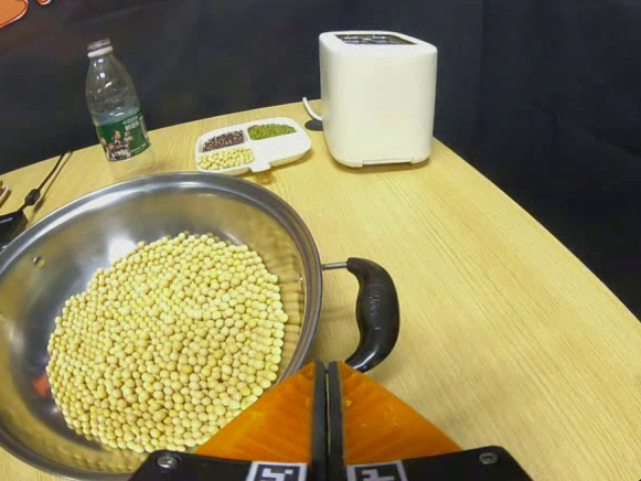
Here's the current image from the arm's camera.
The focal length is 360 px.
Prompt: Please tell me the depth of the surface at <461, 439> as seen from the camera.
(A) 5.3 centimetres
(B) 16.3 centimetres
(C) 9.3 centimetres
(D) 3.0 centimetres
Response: (B)

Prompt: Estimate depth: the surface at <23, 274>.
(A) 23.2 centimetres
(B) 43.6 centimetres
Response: (A)

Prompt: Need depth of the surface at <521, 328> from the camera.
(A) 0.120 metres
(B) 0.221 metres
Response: (B)

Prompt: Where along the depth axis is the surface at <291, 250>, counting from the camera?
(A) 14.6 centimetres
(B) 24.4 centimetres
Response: (B)

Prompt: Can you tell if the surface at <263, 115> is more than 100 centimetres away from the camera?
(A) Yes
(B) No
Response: (B)

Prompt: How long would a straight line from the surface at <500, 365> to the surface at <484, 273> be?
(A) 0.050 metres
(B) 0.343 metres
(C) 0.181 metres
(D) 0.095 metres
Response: (D)

